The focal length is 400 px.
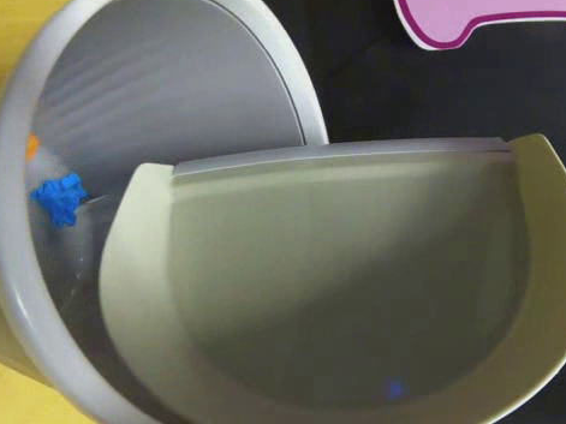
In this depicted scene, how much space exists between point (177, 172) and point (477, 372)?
0.583ft

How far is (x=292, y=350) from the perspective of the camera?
0.485 feet

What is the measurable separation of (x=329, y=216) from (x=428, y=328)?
6.9 cm

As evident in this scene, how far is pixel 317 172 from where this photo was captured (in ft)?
0.576

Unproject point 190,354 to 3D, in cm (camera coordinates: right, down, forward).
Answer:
(-4.2, 6.8, 15.3)

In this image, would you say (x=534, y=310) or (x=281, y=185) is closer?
(x=534, y=310)

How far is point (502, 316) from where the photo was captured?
0.134 m

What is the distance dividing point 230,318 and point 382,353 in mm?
68

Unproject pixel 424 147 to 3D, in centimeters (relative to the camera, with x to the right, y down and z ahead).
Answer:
(6.5, -3.6, 17.0)

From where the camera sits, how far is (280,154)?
0.185m

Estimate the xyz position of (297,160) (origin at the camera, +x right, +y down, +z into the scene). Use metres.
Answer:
(0.006, -0.028, 0.179)

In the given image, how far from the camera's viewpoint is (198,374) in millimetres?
142

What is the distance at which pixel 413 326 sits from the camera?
14.2 centimetres

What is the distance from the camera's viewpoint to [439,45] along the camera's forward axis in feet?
1.043

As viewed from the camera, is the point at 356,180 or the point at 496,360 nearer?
the point at 496,360

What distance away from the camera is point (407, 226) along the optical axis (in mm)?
160

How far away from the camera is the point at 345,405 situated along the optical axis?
0.431ft

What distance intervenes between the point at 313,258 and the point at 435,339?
0.065m

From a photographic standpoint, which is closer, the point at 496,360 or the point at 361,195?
the point at 496,360

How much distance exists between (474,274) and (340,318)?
0.061 meters

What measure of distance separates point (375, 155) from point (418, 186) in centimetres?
2.6
